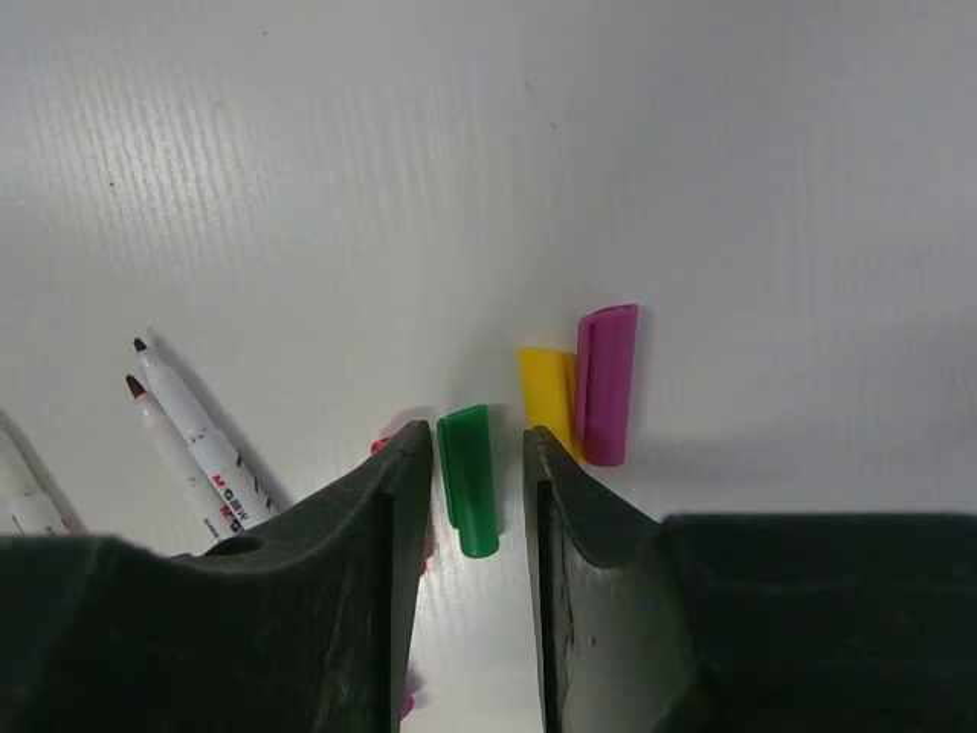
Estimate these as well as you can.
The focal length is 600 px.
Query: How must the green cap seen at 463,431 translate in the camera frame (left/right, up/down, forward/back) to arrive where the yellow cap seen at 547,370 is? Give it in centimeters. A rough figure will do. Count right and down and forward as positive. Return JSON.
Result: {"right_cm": 2, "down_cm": -2, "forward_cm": -1}
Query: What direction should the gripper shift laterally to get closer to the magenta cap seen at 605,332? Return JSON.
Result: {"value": "right"}
